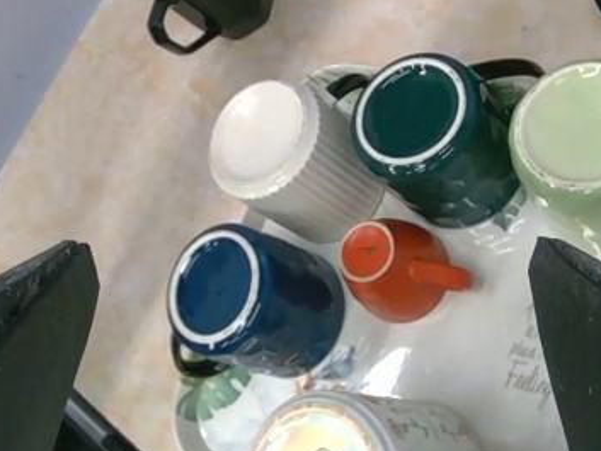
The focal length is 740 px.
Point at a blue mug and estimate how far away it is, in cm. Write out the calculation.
Position in the image: (257, 295)
Edge pixels: (256, 232), (256, 370)
Apparent size = 370 - 232 = 138 px
Actual size ~ 8.7 cm
Depth = focal length * actual size / apparent size = 740 * 8.7 / 138 = 46.7 cm
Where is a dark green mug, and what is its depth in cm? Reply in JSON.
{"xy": [433, 121], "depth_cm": 41.8}
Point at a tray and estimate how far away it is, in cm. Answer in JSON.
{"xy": [458, 359], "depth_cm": 44.5}
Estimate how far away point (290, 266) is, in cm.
46.0
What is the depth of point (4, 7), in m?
0.761
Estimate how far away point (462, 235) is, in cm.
47.4
